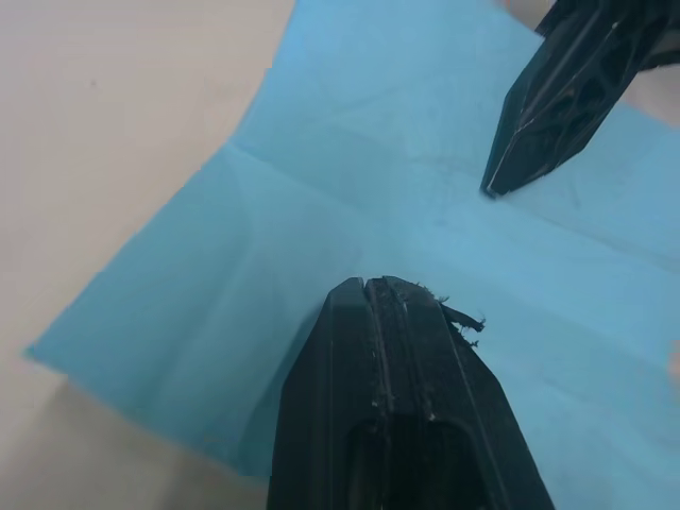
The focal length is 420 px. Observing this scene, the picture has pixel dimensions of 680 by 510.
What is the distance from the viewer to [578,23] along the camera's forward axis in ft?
0.362

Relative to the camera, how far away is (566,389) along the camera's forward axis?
96 mm

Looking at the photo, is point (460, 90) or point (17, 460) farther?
point (460, 90)

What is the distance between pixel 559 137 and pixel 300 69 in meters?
0.077

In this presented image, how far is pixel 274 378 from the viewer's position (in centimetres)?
8.3

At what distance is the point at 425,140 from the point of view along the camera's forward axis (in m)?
0.120

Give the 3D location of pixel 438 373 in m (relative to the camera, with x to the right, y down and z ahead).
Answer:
(0.014, 0.018, 0.061)

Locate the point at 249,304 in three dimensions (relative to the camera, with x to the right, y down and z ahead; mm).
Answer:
(-20, 11, 89)

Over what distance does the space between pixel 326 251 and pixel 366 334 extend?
1.44 inches

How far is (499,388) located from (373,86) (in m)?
0.092

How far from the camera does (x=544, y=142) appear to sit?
0.120m

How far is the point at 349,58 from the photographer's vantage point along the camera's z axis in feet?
0.398

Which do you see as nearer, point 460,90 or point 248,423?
point 248,423

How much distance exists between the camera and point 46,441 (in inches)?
2.88

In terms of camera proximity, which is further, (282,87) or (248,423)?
(282,87)

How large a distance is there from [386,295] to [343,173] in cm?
4.6

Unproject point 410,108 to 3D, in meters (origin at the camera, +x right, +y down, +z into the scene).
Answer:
(0.021, -0.043, 0.123)

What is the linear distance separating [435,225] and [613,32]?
67mm

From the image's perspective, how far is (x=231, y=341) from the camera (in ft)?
0.278

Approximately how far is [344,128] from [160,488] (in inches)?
3.67

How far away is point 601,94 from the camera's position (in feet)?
0.374
